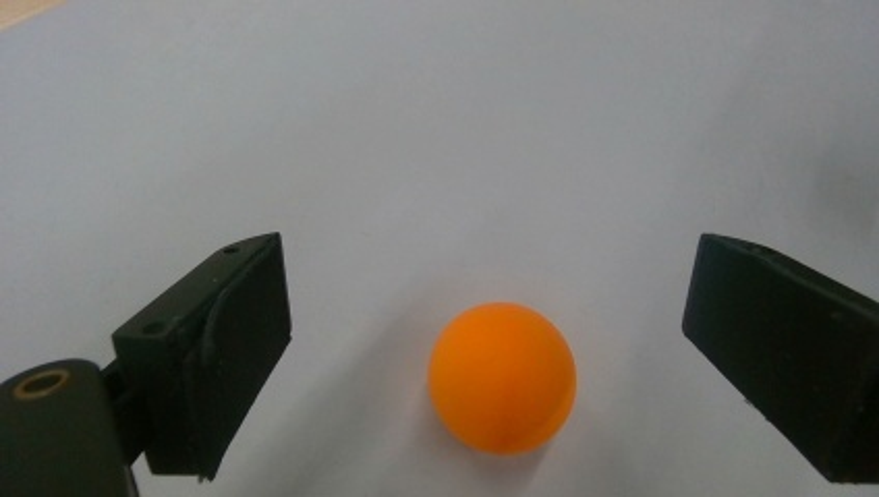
[request] Determine whether the small round orange ball is narrower than 2.3 inches.
[reply] Yes
[request] Depth estimate for the small round orange ball, please. Measure in inches.
[reply] 4.3
